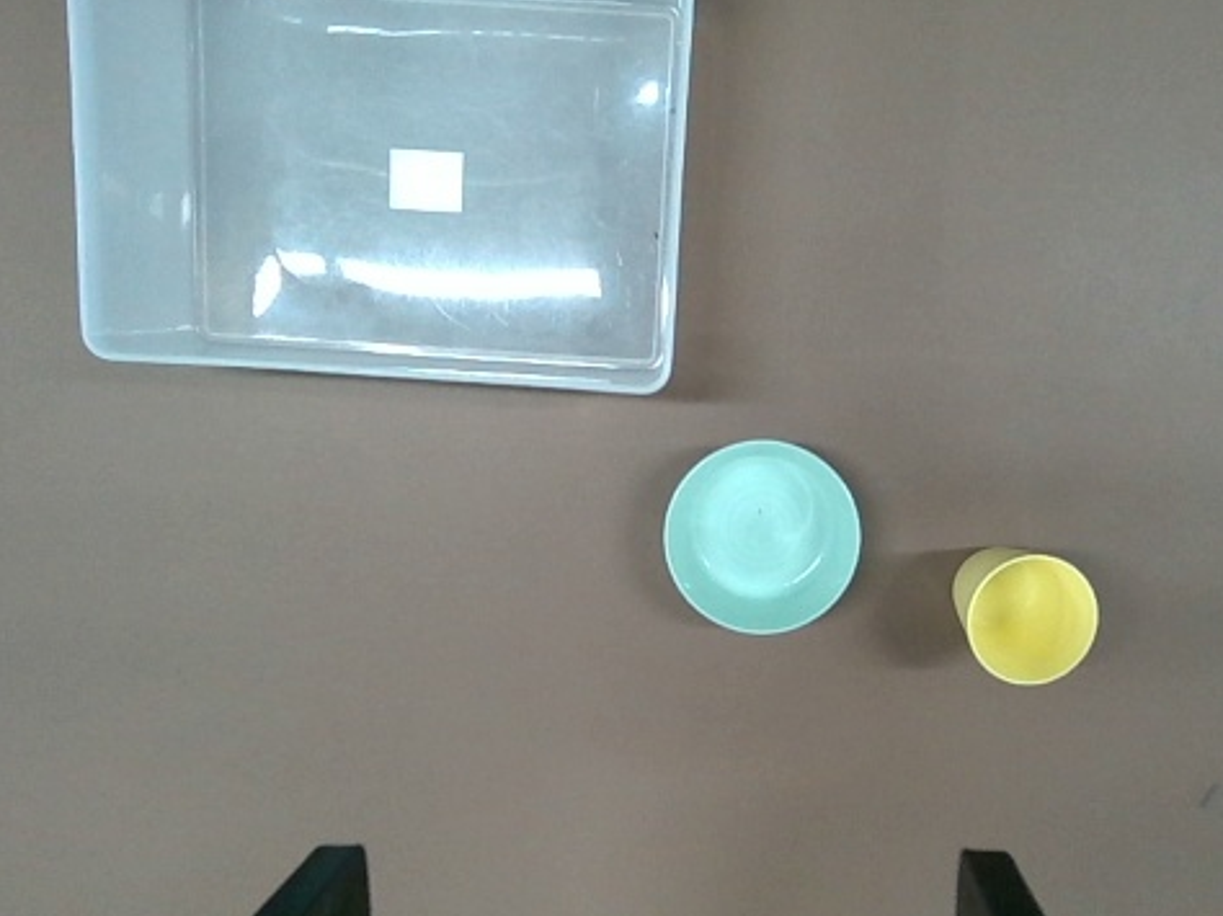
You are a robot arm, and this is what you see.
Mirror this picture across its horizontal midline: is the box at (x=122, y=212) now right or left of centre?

left

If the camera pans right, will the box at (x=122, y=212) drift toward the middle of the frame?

no

